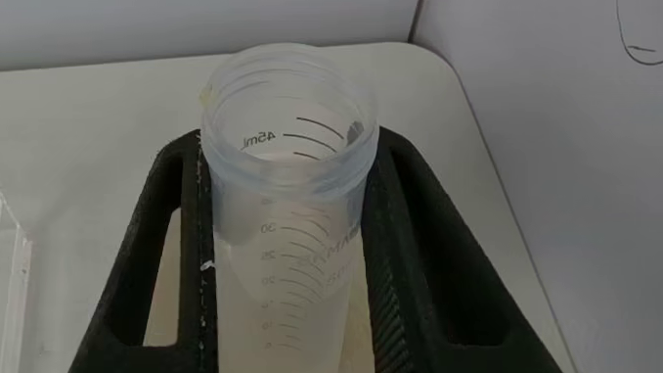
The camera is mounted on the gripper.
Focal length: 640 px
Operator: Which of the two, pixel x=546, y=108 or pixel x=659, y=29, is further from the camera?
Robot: Pixel x=546, y=108
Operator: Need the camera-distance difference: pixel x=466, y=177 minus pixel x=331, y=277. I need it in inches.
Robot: 6.0 in
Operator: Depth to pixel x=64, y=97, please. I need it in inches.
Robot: 11.2 in
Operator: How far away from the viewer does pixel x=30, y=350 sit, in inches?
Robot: 8.5 in
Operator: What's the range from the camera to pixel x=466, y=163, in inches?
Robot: 11.2 in
